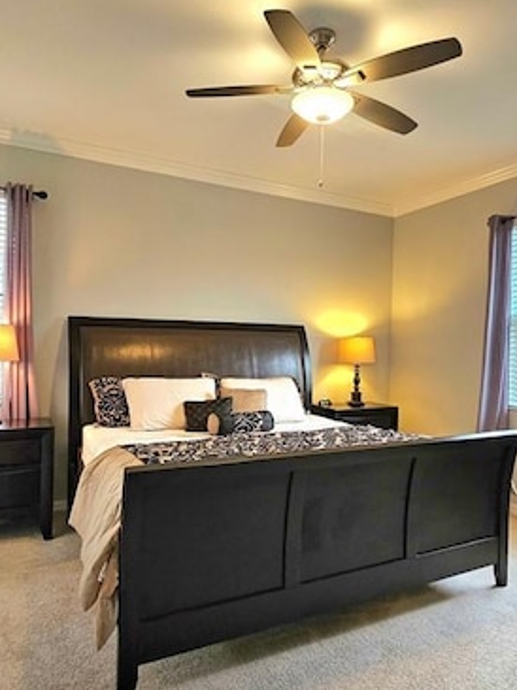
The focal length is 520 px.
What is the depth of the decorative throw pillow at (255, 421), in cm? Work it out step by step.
Edges: (231, 425), (274, 421)
True span ≈ 29.9 cm
Apparent span = √((274 - 231)² + (425 - 421)²) = 43 px
Depth = focal length · true span / apparent span = 520 · 29.9 / 43 = 361.6 cm
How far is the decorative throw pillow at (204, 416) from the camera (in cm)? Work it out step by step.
Edges: (184, 416), (233, 416)
True span ≈ 33.6 cm
Apparent span = 233 - 184 = 49 px
Depth = focal length · true span / apparent span = 520 · 33.6 / 49 = 356.6 cm
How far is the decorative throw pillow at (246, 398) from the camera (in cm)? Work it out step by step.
Edges: (220, 397), (266, 397)
True span ≈ 34.3 cm
Apparent span = 266 - 220 = 46 px
Depth = focal length · true span / apparent span = 520 · 34.3 / 46 = 387.7 cm
